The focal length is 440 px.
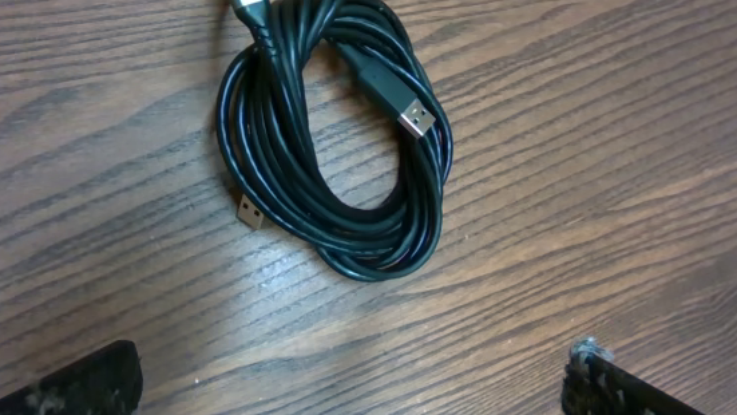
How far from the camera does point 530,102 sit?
23.8 cm

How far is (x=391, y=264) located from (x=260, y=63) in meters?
0.09

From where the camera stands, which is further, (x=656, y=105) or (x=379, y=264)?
(x=656, y=105)

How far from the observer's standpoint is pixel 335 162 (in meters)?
0.20

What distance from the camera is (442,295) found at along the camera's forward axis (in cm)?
20.6

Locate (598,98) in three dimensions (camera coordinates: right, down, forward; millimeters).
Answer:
(133, -63, 255)

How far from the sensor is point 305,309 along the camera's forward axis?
18.4 centimetres

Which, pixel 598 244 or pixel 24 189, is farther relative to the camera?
pixel 598 244

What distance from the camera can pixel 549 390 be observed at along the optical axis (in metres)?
0.22

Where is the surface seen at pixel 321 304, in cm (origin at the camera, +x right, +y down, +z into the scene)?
(-2.0, 4.2, 18.6)

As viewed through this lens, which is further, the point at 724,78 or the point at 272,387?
the point at 724,78

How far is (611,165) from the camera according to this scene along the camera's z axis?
0.827ft

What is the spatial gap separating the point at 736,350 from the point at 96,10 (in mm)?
386

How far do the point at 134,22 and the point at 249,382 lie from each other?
0.505 ft

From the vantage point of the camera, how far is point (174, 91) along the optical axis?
177mm

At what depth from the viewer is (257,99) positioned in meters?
0.16

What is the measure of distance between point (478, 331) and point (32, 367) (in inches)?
7.20

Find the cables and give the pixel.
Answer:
(377, 252)
